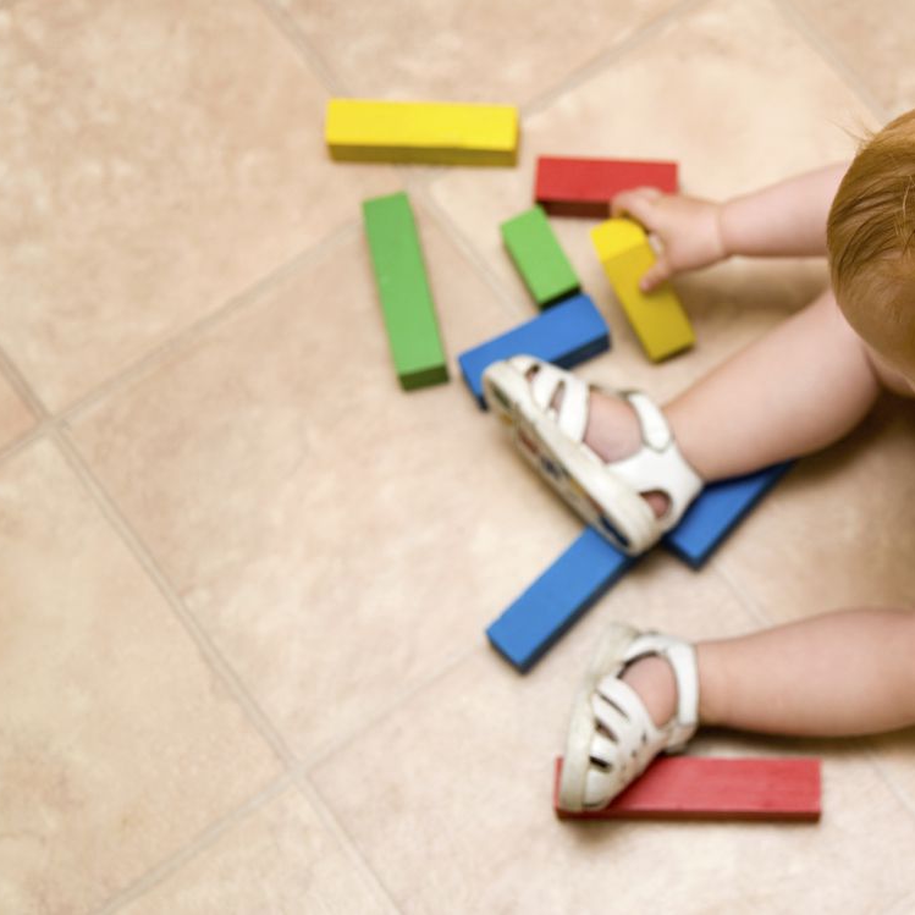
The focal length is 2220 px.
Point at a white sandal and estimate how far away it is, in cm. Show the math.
Position in the image: (580, 466)
Endpoints: (490, 365), (676, 523)
Span in the image = sqrt((676 - 490)^2 + (523 - 365)^2) = 244 px
Physical span: about 13.2 cm
Depth = focal length * physical span / span in the image = 2220 * 13.2 / 244 = 120.1 cm
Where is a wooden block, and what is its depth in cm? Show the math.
Position in the image: (714, 789)
Endpoints: (555, 795), (819, 787)
Span in the image = sqrt((819 - 555)^2 + (795 - 787)^2) = 264 px
Physical span: about 14.2 cm
Depth = focal length * physical span / span in the image = 2220 * 14.2 / 264 = 119.4 cm
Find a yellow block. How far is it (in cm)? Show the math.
Position in the image: (420, 132)
Endpoints: (324, 128), (516, 137)
Span in the image = sqrt((516 - 324)^2 + (137 - 128)^2) = 192 px
Physical span: about 11.3 cm
Depth = focal length * physical span / span in the image = 2220 * 11.3 / 192 = 130.7 cm
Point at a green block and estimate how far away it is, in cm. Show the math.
Position in the image: (404, 291)
Endpoints: (382, 198), (425, 385)
Span in the image = sqrt((425 - 382)^2 + (385 - 198)^2) = 192 px
Physical span: about 11.1 cm
Depth = focal length * physical span / span in the image = 2220 * 11.1 / 192 = 128.3 cm
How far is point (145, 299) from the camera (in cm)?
129.3
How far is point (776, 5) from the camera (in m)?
1.359
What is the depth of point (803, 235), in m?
1.217
